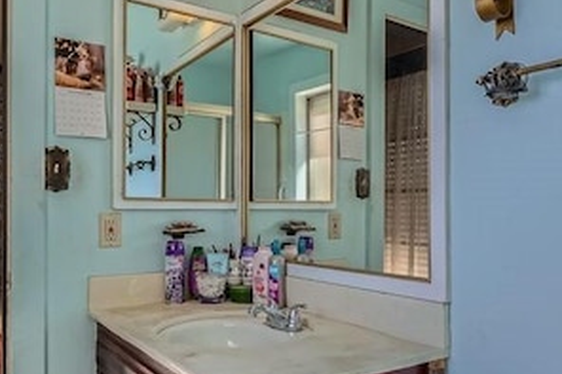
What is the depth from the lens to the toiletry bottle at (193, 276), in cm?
183.3
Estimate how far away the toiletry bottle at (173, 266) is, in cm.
177.9
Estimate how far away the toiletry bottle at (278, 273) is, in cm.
172.3
